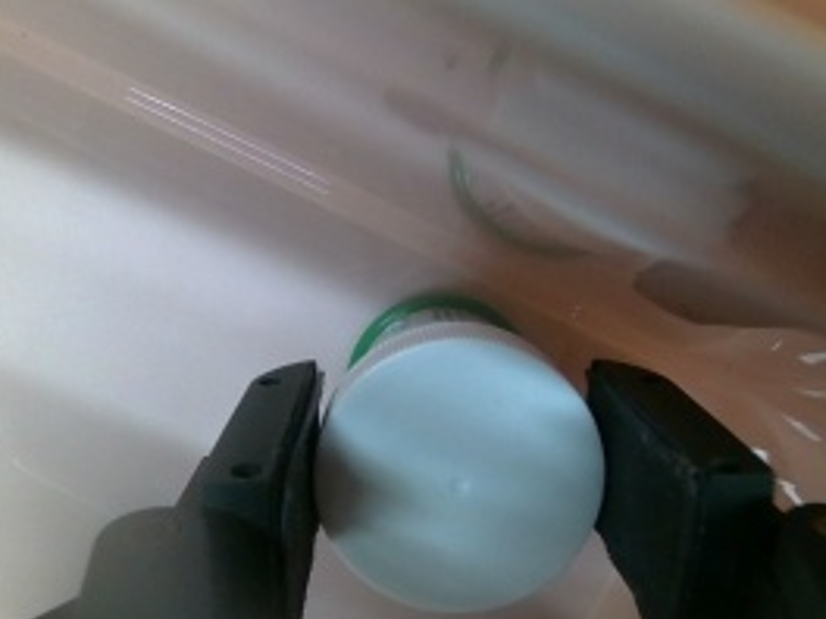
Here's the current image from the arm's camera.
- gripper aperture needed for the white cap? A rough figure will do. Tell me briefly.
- The width of the white cap is 37 mm.
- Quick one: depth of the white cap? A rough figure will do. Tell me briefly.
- The white cap sits 87 mm from the camera.
